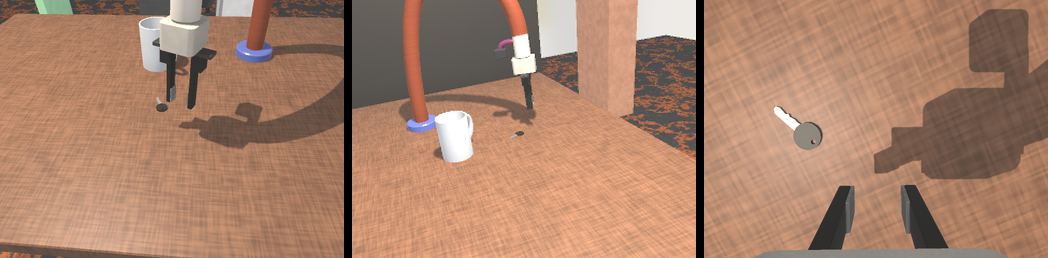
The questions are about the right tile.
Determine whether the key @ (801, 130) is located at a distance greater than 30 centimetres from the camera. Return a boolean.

false

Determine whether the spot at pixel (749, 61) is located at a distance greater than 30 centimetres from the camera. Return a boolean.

false

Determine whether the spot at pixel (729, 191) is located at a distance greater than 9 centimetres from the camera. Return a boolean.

true

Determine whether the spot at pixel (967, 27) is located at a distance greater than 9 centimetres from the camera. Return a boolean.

true

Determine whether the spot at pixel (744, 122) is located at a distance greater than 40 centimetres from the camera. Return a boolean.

false

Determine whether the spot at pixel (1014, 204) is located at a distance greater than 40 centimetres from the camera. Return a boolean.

false

